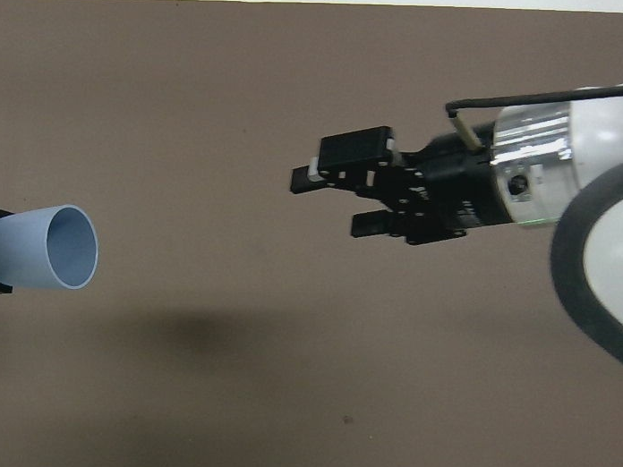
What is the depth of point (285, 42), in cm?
88.4
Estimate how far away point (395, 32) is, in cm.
88.3
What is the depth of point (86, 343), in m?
0.843
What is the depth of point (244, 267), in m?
0.854
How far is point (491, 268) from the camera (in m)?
0.852
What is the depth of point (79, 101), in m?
0.878
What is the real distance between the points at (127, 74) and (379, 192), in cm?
53.9
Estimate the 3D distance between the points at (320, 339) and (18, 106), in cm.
54.2
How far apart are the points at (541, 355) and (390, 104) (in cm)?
41.2
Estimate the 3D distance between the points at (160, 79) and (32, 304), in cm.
36.9
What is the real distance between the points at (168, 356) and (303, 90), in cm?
42.6
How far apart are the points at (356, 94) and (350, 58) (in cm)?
5.3
